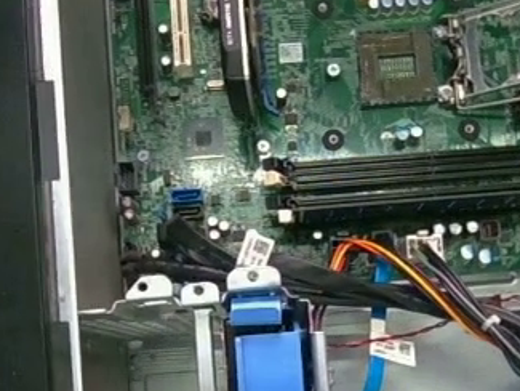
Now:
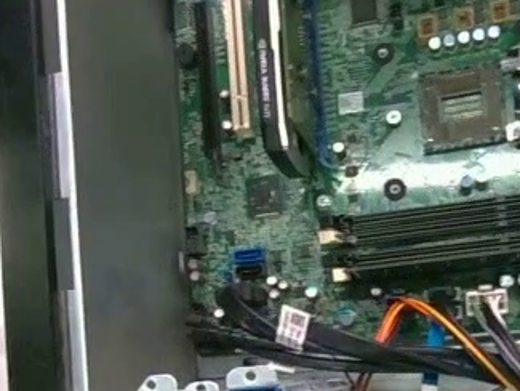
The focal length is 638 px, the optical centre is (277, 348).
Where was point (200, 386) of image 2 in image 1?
[198, 288]
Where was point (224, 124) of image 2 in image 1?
[163, 60]
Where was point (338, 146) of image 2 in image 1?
[281, 92]
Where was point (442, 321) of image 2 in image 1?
[392, 258]
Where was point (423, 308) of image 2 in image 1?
[371, 247]
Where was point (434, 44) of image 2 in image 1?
[373, 3]
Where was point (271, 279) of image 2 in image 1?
[211, 220]
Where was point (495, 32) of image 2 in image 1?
[428, 0]
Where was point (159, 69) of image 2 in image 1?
out of view
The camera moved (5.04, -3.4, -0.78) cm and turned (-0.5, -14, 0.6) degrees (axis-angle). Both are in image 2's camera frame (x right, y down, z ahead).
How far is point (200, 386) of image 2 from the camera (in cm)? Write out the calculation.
Same point in image 1: (198, 288)
Lens distortion: small
Corrected for the turn = (198, 288) rotated by (0.5, 14, -0.6) degrees = (354, 282)
Parallax in x = 354 − 200 = 154 px
Pixels from centre = 354 − 277 = 77 px
Depth = (focal length × move right − pixels from centre × move ahead) ÷ parallax = (638 × 5.04 − 77 × (-0.78)) ÷ 154 = (3215.52 − (-60.06)) ÷ 154 = 3275.58 ÷ 154 = 21.3 cm
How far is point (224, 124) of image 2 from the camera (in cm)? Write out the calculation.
Same point in image 1: (163, 60)
Lens distortion: small
Corrected for the turn = (163, 60) rotated by (0.5, 14, -0.6) degrees = (317, 58)
Parallax in x = 317 − 224 = 93 px
Pixels from centre = 317 − 277 = 40 px
Depth = (focal length × move right − pixels from centre × move ahead) ÷ parallax = (638 × 5.04 − 40 × (-0.78)) ÷ 93 = (3215.52 − (-31.2)) ÷ 93 = 3246.72 ÷ 93 = 34.9 cm
